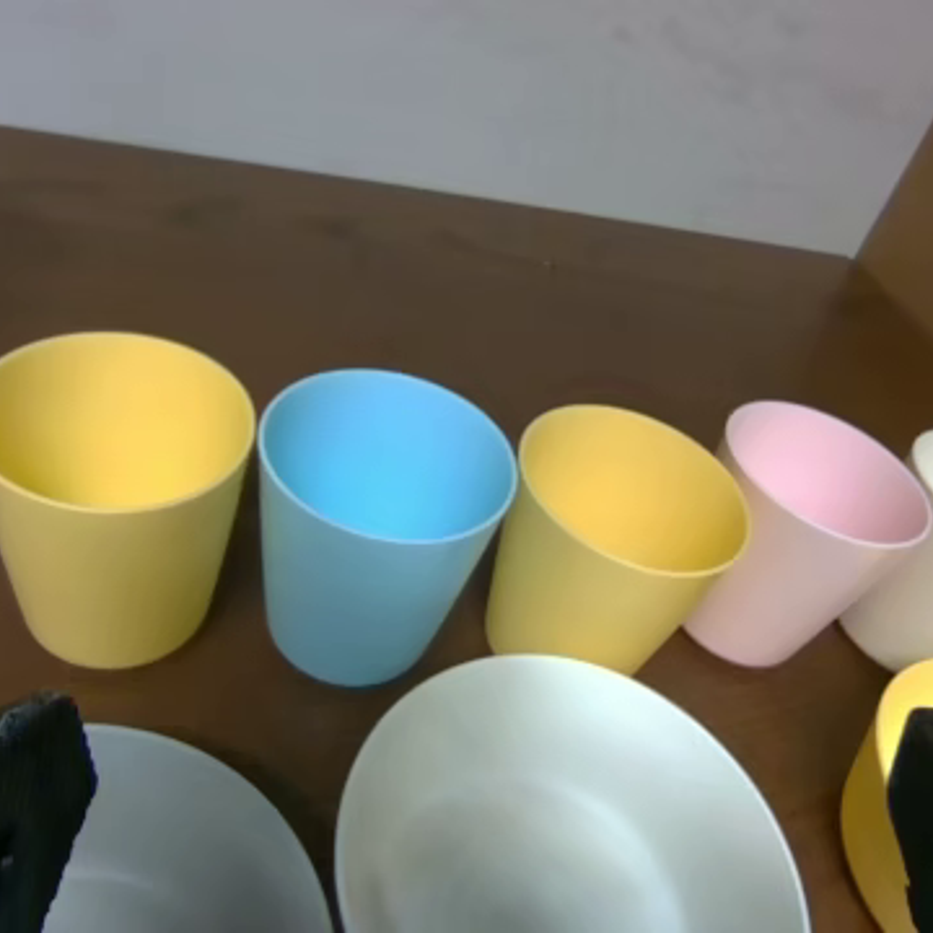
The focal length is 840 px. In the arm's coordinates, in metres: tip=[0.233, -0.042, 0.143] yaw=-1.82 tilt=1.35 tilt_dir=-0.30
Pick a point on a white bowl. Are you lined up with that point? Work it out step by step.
White bowl: at (555, 815)
Where the gripper would land, going straight down: below the picture
Gap right in the picture ≈ 0.054 m
Gap up in the picture ≈ 0.084 m
Picture right, in the arm's axes = (cos(yaw), sin(yaw)) = (cos(-1.82), sin(-1.82)) = (-0.247, -0.969)
Picture up, in the arm's axes = (-sin(yaw), cos(yaw)) = (0.969, -0.247)
Move = gap right · picture right + gap up · picture up = 0.054 · (-0.247, -0.969) + 0.084 · (0.969, -0.247) = (0.068, -0.073) m
Target = tip + move = (0.233, -0.042) + (0.068, -0.073) = (0.301, -0.115) m
Length of the move = √(0.068² + (-0.073)²) = 0.100 m
Lined up (within 0.02 m)? 0.100 ≥ 0.02, so no
